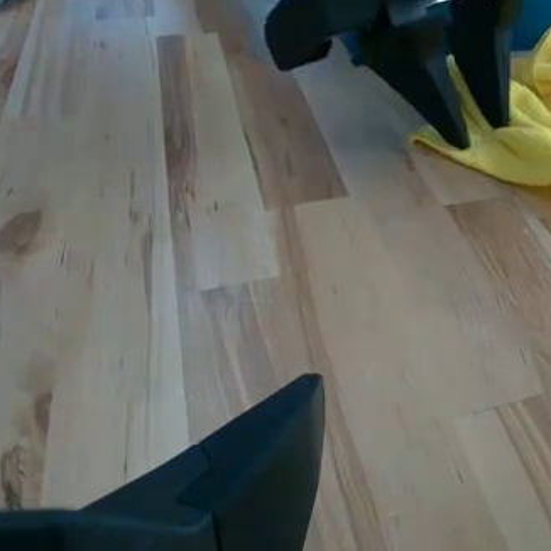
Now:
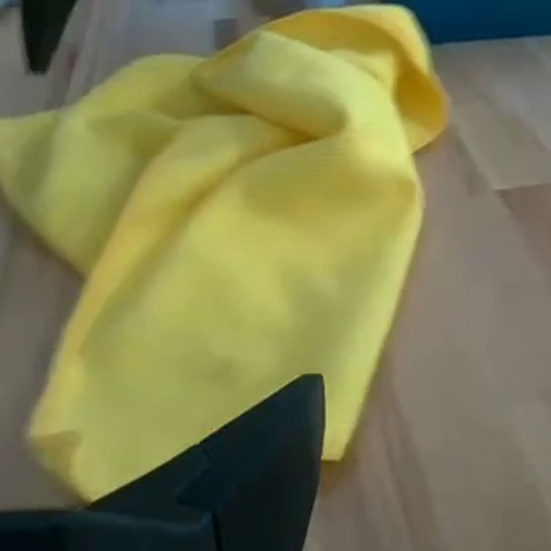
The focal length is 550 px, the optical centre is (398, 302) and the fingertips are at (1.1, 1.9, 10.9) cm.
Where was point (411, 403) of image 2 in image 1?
[357, 414]
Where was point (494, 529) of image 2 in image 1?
[442, 543]
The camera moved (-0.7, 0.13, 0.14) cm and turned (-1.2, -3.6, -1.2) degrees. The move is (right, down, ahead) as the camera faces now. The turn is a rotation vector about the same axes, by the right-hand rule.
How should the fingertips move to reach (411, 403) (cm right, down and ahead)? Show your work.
In image 1: (357, 414)
Lens distortion: small
Corrected for the turn = (357, 414) rotated by (1.2, 3.6, 1.2) degrees = (390, 401)
Disparity in x = 390 - 411 = -21 px
Pixels from centre = 390 - 398 = -8 px
Depth = (focal length * move right - pixels from centre * move ahead) / disparity = (550 * (-0.7) - (-8) * 0.14) / (-21) = (-385 - (-1.12)) / (-21) = -383.88 / (-21) = 18.3 cm
Right of the camera = (x - centre x) * depth / focal length = (411 - 398) * 18.3 / 550 = 0.4 cm
Down from the camera = (y - centre y) * depth / focal length = (403 - 302) * 18.3 / 550 = 3.4 cm
From the fingertips = (right, down, depth) - fingertips = (0.4, 3.4, 18.3) - (1.1, 1.9, 10.9) = (-0.7, 1.5, 7.4) cm
Between the fingers? no
